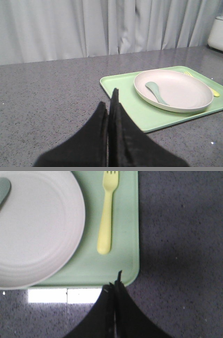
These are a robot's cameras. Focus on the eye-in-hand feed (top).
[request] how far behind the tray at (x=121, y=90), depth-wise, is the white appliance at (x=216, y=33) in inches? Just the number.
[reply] 15.2
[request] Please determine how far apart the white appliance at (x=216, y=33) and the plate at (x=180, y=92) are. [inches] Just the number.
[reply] 23.3
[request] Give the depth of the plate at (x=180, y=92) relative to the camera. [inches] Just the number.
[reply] 21.1
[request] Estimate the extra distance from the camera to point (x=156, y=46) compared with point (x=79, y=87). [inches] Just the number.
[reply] 14.9
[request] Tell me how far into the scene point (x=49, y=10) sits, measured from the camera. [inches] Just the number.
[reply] 25.8
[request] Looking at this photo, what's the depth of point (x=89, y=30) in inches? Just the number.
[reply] 29.1
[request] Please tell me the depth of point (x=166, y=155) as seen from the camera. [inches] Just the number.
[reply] 2.4
